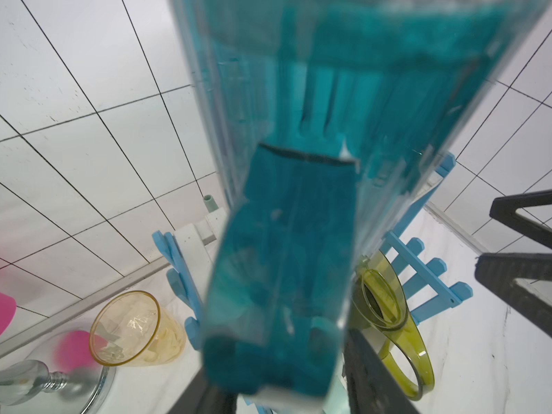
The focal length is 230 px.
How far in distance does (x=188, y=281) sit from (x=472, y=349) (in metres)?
0.504

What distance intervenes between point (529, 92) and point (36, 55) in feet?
2.081

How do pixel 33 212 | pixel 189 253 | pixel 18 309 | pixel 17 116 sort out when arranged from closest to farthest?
pixel 189 253
pixel 17 116
pixel 33 212
pixel 18 309

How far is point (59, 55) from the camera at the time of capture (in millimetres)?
238

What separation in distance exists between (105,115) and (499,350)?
0.710m

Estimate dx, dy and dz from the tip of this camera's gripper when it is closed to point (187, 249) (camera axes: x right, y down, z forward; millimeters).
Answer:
(-74, -17, 97)

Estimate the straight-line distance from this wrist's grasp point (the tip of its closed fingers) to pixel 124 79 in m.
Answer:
0.328

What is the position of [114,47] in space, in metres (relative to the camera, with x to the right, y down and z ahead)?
(-0.181, -0.166, 0.258)

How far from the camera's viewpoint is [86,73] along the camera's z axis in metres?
0.258

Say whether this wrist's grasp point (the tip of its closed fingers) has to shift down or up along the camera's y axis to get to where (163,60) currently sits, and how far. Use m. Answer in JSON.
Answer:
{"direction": "up", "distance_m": 0.224}

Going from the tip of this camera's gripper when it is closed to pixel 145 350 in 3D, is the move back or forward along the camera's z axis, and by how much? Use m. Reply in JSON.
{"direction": "forward", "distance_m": 0.192}

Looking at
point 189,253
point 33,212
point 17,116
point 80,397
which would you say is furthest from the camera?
point 80,397

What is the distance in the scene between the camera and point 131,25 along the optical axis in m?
0.255

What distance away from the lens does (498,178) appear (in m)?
0.436

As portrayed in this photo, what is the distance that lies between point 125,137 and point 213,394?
0.352 m

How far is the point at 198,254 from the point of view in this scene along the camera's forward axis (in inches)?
7.54

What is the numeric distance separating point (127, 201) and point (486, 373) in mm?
657

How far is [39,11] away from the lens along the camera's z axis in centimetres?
21.3

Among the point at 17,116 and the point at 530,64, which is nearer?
the point at 17,116

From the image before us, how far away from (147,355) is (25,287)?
0.249 m

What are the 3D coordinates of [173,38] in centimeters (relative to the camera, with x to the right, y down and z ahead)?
(-12.7, -19.4, 28.5)

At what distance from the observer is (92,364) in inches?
14.54

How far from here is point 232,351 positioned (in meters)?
0.052

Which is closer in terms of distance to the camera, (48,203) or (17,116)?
(17,116)

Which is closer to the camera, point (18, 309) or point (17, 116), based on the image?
point (17, 116)

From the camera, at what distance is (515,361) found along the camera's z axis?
0.396 metres

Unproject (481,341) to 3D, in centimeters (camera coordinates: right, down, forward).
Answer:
(36.8, 22.6, 41.2)
